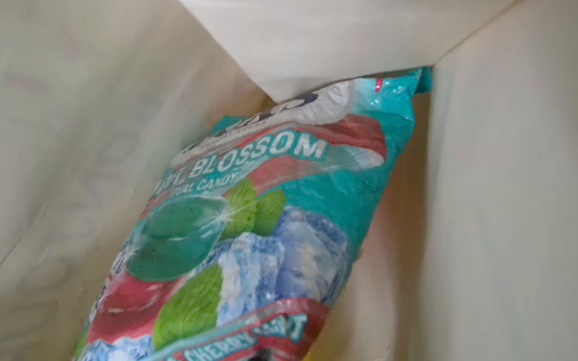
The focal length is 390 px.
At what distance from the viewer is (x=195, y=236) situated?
4.78 inches

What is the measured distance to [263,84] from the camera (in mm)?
132

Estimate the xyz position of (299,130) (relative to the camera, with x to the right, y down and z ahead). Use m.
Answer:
(0.003, -0.015, 0.123)

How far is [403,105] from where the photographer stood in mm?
123

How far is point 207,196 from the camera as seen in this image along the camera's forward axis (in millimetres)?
129

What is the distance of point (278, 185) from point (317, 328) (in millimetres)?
37

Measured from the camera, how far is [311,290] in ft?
0.315

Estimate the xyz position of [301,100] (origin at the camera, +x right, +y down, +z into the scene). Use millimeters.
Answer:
(4, -26, 135)

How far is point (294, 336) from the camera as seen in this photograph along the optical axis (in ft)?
0.306

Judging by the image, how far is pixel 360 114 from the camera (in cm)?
12.4

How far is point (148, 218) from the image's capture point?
0.138 m

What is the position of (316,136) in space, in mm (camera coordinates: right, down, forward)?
(8, -13, 121)

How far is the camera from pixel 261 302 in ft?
0.312
